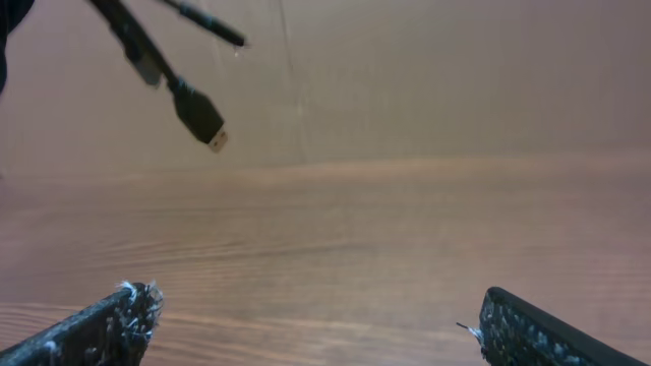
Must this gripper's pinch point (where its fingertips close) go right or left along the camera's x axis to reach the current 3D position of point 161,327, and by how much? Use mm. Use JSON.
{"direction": "left", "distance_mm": 161}

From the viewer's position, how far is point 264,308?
1.095 ft

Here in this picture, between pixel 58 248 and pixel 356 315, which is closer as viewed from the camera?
pixel 356 315

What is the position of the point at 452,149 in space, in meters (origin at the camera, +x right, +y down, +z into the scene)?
(0.231, -0.057, 0.590)

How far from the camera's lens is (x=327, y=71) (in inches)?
22.47

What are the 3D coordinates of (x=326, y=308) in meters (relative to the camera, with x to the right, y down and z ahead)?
(0.003, 0.124, 0.323)

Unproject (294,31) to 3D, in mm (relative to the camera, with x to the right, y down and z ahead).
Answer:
(-48, -253, 552)

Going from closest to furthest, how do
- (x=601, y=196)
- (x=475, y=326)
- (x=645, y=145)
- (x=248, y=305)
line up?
(x=475, y=326) → (x=248, y=305) → (x=601, y=196) → (x=645, y=145)

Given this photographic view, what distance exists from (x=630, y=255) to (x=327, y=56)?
47.6cm

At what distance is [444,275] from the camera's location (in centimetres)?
34.0

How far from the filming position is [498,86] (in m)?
0.53

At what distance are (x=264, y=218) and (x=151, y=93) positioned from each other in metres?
0.38

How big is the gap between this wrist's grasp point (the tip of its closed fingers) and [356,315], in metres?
0.24

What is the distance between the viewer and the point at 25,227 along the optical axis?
57.1 cm

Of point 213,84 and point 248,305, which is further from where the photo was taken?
point 213,84

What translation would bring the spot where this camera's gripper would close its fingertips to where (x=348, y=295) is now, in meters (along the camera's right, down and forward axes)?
(0.026, 0.080, 0.239)

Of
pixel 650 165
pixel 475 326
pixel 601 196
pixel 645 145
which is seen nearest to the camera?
pixel 475 326

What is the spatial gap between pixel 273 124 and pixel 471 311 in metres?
0.47

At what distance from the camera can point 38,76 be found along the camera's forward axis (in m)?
0.69

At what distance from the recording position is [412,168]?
1.873ft

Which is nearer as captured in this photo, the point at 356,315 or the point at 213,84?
the point at 356,315

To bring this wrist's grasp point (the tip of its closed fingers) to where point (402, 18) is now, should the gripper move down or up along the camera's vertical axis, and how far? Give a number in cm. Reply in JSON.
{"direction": "up", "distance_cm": 28.9}

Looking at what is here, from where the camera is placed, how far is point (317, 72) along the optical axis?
57.5 cm

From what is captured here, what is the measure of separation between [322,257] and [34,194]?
0.70m

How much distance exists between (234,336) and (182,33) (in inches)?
20.71

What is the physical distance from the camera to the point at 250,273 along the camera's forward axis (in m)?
0.38

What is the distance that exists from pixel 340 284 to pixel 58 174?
0.81m
